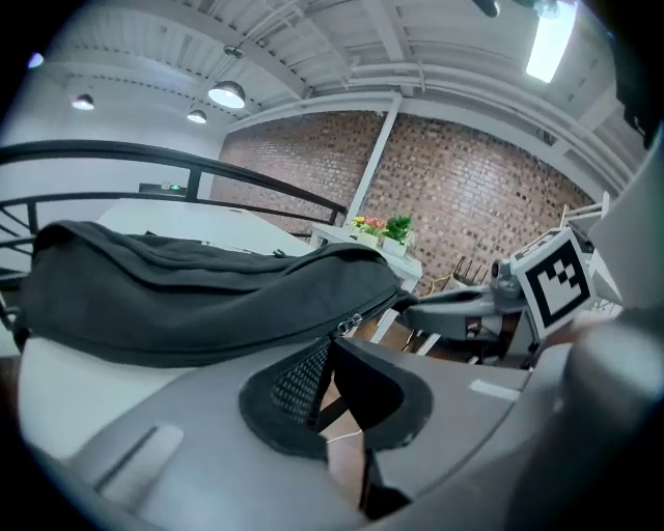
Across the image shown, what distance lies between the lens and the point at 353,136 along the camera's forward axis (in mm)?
1761

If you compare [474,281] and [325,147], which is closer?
[474,281]

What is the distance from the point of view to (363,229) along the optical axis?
95.6cm

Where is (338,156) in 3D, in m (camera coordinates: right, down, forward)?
(0.091, -1.462, 1.902)

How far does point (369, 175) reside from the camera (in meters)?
1.56

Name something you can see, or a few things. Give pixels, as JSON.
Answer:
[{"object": "bag", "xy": [186, 297]}]

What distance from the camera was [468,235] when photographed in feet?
4.04

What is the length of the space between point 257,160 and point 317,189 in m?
2.03

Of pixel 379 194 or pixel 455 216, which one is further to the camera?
pixel 379 194

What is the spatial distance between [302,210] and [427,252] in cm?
181.9

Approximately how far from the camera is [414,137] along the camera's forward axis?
1.37 meters

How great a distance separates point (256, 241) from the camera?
1.328 feet

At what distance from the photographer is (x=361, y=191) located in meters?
1.63

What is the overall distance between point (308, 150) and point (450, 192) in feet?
6.87

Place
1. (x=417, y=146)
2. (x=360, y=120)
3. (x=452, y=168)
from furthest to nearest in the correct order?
(x=360, y=120)
(x=417, y=146)
(x=452, y=168)

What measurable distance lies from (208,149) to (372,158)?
5.34 meters

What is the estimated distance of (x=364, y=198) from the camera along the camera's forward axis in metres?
1.77

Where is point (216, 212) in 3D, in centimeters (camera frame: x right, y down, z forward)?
(-47.7, -20.9, 54.4)
